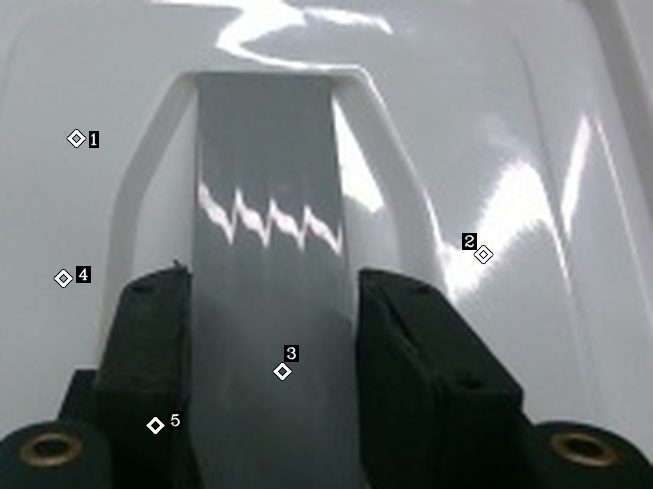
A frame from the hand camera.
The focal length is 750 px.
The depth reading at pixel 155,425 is 7.7 centimetres.
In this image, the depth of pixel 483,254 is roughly 18.5 centimetres.
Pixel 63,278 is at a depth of 16.6 centimetres.
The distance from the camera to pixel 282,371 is 12.4 centimetres.
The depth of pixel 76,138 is 18.3 centimetres.
